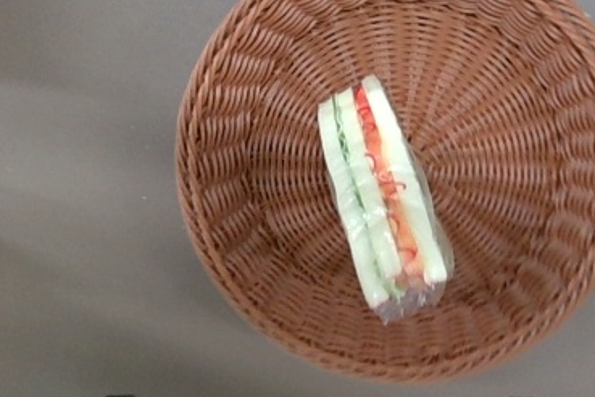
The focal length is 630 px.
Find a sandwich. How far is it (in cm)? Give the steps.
Location: (381, 202)
Edges: (339, 213), (425, 182)
Apparent size = sqrt((425 - 339)^2 + (213 - 182)^2) = 91 px
Real size: about 5.4 cm
Depth = focal length * real size / apparent size = 630 * 5.4 / 91 = 37.4 cm
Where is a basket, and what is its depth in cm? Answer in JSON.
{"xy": [529, 52], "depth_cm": 41.3}
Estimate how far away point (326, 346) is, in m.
0.437
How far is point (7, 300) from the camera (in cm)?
49.4
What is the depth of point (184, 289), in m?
0.485
